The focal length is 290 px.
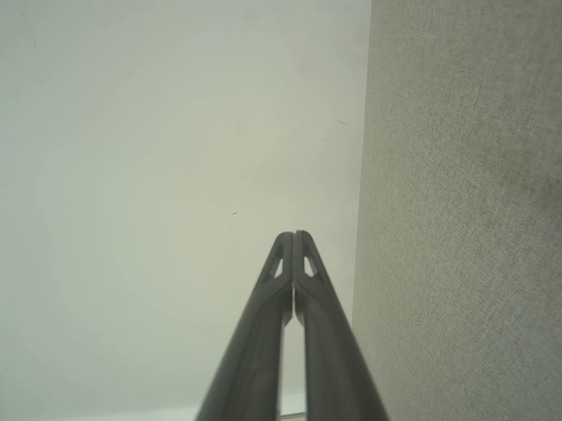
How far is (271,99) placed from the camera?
1.692 feet

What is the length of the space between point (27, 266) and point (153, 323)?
0.277 m

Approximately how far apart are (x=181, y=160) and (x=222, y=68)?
0.174m

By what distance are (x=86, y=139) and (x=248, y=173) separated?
0.279m

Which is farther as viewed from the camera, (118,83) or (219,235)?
(219,235)

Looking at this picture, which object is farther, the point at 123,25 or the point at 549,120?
the point at 123,25

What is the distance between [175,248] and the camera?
0.615 meters

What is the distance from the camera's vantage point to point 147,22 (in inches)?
18.47

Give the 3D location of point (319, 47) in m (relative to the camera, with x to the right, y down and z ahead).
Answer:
(0.066, -0.269, 0.488)

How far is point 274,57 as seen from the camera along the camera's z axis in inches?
19.35

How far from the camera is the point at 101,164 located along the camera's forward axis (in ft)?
1.763

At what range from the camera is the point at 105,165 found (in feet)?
1.767

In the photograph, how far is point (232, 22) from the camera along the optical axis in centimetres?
47.4

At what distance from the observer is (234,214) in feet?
1.952

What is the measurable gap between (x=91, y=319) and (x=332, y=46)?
0.752 meters

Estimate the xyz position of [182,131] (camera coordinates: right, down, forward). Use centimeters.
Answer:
(-17.0, -13.8, 52.9)

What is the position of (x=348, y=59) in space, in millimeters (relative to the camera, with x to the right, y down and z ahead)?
(115, -255, 495)

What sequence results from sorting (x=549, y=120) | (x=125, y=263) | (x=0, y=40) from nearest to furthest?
(x=549, y=120)
(x=0, y=40)
(x=125, y=263)

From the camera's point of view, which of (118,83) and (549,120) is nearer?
(549,120)

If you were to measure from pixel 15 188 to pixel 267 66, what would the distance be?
506 mm

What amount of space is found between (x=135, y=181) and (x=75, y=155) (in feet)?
0.340

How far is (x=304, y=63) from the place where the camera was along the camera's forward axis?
0.497 m

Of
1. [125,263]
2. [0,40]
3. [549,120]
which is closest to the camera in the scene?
[549,120]
